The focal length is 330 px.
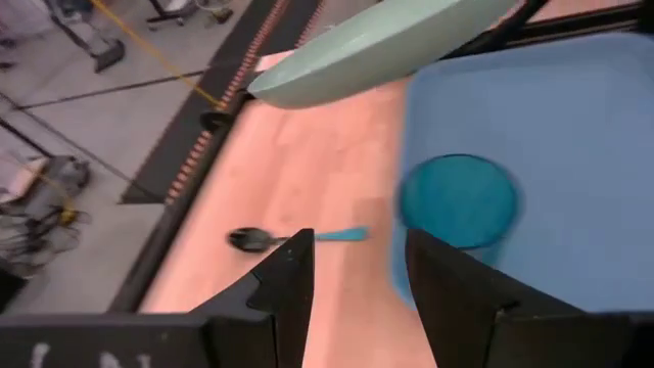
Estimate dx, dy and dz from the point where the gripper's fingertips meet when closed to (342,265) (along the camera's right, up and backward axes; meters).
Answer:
(0.007, -0.081, -0.316)

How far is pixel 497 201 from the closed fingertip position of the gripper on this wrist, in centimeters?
18.2

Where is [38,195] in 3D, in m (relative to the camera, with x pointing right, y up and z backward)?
(-1.973, -0.056, -2.215)

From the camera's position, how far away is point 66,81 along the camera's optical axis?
370.8 centimetres

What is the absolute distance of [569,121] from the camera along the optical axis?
1.448 feet

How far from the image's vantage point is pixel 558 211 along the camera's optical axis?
0.376 meters

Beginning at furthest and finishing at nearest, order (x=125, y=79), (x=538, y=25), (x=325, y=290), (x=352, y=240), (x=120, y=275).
(x=125, y=79), (x=120, y=275), (x=538, y=25), (x=352, y=240), (x=325, y=290)

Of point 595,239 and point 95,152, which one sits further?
point 95,152

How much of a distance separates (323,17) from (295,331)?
289.6 centimetres

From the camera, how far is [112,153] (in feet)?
7.996

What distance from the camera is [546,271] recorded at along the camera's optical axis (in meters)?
0.344

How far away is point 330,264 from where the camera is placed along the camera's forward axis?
17.00 inches

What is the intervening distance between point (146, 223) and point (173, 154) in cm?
52.1

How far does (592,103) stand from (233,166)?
56.8 centimetres

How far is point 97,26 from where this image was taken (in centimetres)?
393.2

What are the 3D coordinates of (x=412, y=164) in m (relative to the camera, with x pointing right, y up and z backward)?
(0.120, 0.034, -0.482)

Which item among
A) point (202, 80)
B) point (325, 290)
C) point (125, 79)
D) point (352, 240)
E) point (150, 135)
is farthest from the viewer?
point (125, 79)

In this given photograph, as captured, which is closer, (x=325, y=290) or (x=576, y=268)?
(x=576, y=268)

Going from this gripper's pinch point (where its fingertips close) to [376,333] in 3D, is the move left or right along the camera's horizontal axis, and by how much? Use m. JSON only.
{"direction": "right", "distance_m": 0.041}

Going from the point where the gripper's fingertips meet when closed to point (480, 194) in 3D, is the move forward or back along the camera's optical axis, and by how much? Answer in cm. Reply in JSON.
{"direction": "forward", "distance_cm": 15.1}

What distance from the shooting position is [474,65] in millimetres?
552

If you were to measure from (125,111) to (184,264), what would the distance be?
2853mm

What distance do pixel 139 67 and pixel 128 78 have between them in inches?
6.24

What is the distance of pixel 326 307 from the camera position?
1.307ft

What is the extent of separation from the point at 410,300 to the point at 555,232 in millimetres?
178

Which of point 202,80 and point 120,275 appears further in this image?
point 202,80

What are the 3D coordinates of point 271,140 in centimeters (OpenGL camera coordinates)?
(-11.1, 8.9, -62.9)
